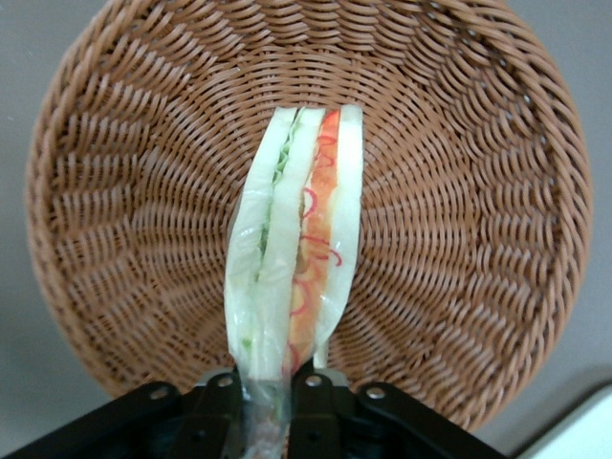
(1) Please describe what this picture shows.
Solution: A black gripper holds a wrapped sandwich with white bread and green and orange-red fillings over a round brown wicker basket on a grey surface.
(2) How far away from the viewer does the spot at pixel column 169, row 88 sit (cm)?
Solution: 21.3 cm
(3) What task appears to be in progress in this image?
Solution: The gripper appears to be placing a wrapped sandwich into a wicker basket or picking it up from there.
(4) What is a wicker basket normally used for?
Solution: It is normally used for holding, storing or carrying items.
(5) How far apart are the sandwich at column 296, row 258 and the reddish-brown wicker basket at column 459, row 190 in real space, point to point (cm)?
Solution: 12.9 cm
